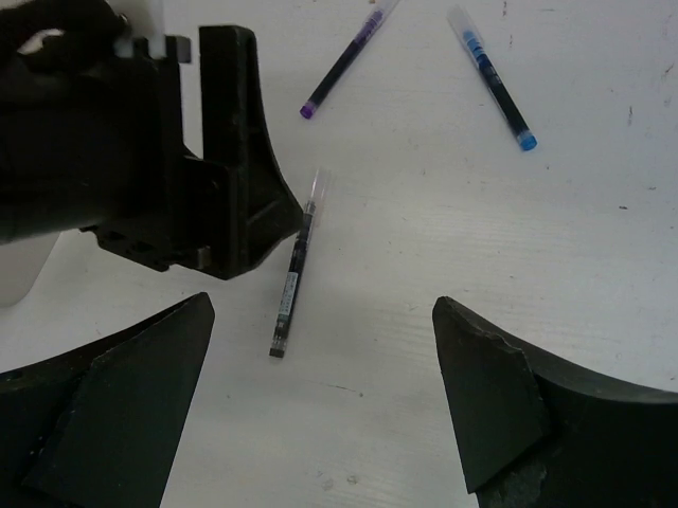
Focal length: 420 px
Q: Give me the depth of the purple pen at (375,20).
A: ~0.348 meters
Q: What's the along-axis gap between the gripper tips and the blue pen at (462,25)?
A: ~0.275 meters
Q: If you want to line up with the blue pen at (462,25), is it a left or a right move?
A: right
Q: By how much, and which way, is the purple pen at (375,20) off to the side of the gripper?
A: 0.035 meters right
